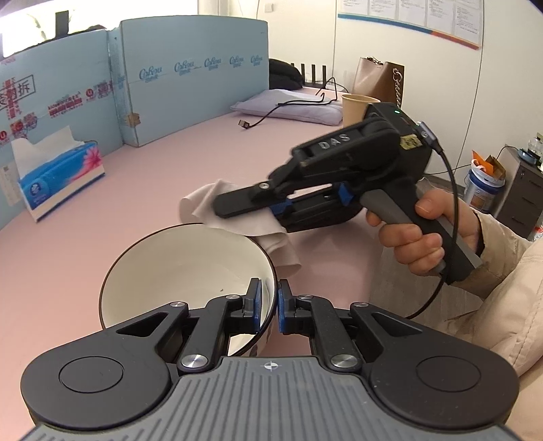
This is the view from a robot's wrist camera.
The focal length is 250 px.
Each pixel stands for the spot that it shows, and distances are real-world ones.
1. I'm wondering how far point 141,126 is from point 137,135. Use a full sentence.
A straight line from point 137,135 to point 141,126 would be 0.8 in long.
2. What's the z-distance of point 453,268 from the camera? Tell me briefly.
The camera sees point 453,268 at a depth of 6.5 in.
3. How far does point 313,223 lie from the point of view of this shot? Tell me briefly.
The image puts point 313,223 at a depth of 9.1 in.
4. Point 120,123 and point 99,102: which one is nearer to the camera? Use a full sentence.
In this photo, of point 120,123 and point 99,102, the one closer to the camera is point 99,102.
